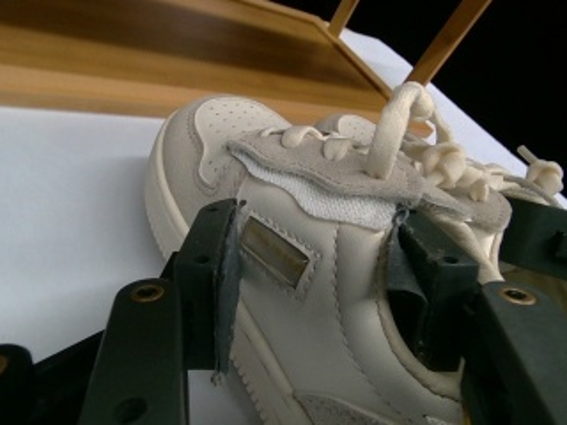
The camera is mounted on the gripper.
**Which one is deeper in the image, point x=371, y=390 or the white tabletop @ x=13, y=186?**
the white tabletop @ x=13, y=186

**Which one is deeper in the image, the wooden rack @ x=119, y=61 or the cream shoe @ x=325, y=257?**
the wooden rack

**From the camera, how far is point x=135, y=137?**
20.1 centimeters

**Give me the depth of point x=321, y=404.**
8.5 centimeters

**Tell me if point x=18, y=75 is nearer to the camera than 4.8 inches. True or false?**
false

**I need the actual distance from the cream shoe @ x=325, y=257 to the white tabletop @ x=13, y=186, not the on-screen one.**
13.5 centimeters

